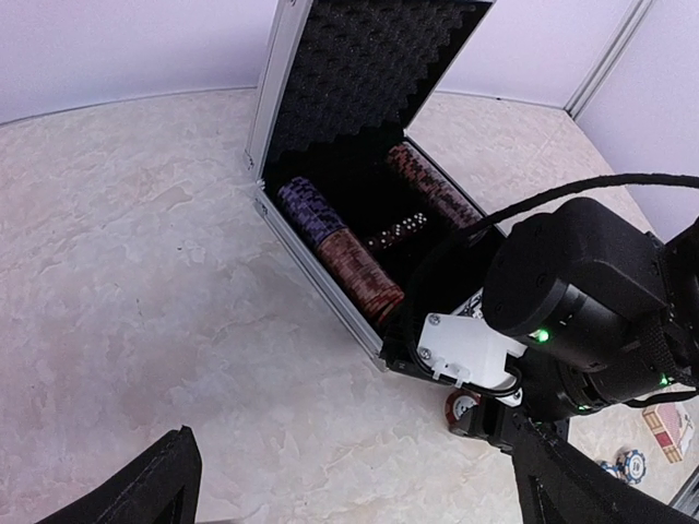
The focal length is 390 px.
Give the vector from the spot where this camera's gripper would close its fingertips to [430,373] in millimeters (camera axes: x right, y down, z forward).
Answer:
(47, 16, 128)

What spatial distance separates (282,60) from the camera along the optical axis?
230mm

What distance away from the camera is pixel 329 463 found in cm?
27.0

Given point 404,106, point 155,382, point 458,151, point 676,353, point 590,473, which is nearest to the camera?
point 590,473

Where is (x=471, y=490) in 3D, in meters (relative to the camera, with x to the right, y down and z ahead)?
(0.102, 0.194, 0.278)

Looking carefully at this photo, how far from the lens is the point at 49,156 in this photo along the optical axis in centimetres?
35.7

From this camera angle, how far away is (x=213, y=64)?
1.511 feet

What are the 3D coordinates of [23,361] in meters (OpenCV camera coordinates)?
(-0.284, 0.086, 0.242)

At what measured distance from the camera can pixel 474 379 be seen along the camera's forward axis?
0.707 feet

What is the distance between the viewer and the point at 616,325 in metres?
0.133

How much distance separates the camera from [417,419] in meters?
0.304

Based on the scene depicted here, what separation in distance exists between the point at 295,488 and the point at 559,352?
215mm

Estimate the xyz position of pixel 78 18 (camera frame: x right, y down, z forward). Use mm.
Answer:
(-327, -293, 314)

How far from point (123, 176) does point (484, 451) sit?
456mm

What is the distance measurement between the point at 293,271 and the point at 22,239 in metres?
0.293

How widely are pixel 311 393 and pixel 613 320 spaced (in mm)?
231

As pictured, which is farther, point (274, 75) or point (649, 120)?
point (649, 120)

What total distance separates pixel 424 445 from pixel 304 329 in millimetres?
143

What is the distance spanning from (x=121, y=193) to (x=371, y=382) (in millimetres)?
315

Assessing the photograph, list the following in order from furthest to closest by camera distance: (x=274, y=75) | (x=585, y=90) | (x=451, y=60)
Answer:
(x=585, y=90) → (x=451, y=60) → (x=274, y=75)

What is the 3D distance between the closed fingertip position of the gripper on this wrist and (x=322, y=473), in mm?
205

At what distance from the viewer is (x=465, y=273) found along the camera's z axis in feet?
1.253

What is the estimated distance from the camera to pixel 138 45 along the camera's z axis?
15.20 inches

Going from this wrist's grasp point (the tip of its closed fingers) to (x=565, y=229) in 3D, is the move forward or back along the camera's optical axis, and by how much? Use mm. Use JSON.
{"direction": "forward", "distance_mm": 38}

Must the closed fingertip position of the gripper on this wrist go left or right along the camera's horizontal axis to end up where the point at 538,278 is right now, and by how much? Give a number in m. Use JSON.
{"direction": "right", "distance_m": 0.072}

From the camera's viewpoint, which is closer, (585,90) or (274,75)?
(274,75)

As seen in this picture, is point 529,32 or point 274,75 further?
point 529,32
